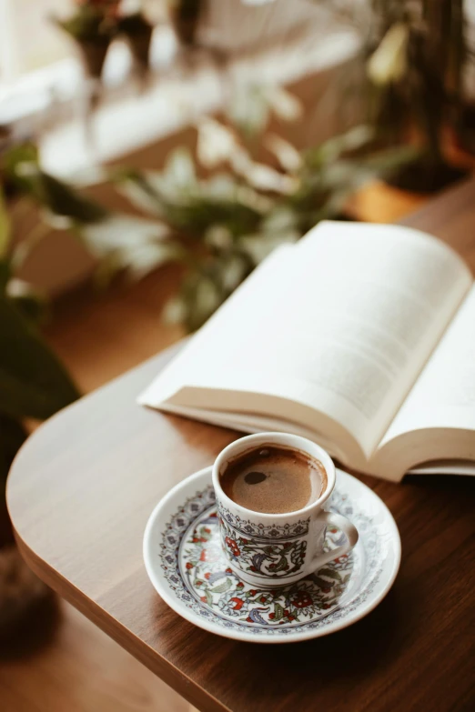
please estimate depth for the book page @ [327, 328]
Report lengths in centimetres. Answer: The book page @ [327, 328] appears at a camera distance of 62.5 centimetres.
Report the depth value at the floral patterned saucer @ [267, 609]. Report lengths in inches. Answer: Along the camera's viewing axis, the floral patterned saucer @ [267, 609] is 20.0 inches out.
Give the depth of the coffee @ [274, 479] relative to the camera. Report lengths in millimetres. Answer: The z-distance from the camera to the coffee @ [274, 479] is 526 millimetres.
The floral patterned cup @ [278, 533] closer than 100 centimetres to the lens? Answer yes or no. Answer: yes
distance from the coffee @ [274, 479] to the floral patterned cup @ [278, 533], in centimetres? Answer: The coffee @ [274, 479] and the floral patterned cup @ [278, 533] sit about 3.3 centimetres from each other.
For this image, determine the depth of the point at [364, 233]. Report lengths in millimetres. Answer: The point at [364, 233] sits 717 millimetres from the camera.
